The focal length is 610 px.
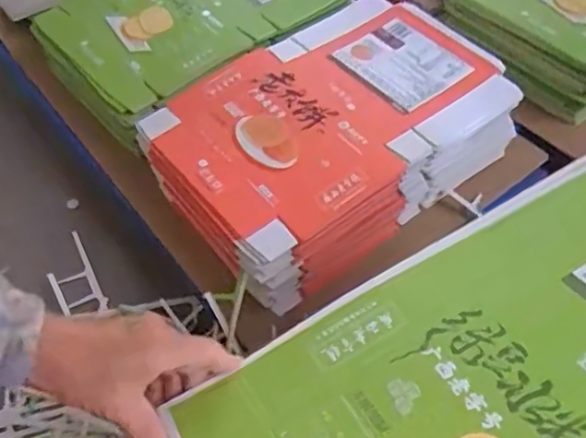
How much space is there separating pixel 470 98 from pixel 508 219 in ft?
1.26

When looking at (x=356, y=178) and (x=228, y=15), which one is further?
(x=228, y=15)

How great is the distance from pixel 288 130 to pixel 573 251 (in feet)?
1.36

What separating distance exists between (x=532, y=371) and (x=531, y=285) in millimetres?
72

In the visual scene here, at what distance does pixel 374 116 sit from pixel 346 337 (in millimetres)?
438

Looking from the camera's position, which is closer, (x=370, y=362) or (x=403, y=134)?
(x=370, y=362)

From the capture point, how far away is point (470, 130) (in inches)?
31.79

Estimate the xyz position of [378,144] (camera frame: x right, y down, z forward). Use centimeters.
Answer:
(11.1, -9.7, 78.7)

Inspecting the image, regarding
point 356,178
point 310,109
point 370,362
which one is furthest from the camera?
point 310,109

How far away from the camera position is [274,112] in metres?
0.81

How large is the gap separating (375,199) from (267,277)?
0.551 ft

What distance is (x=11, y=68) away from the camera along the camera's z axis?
138.1 centimetres

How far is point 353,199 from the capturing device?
2.422 ft

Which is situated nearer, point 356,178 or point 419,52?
point 356,178

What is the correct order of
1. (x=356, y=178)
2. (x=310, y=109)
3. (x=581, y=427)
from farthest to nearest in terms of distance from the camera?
(x=310, y=109) > (x=356, y=178) > (x=581, y=427)

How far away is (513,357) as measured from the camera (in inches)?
16.17

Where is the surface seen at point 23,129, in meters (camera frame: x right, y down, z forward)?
(-0.705, -0.235, 1.581)

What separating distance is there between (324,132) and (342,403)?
17.55 inches

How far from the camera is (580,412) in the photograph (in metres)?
0.38

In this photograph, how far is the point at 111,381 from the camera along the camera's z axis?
0.37m

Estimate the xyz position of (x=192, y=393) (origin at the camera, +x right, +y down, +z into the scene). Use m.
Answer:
(-0.071, 0.122, 0.432)

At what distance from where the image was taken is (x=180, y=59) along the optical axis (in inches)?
35.20

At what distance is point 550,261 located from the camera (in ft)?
1.51
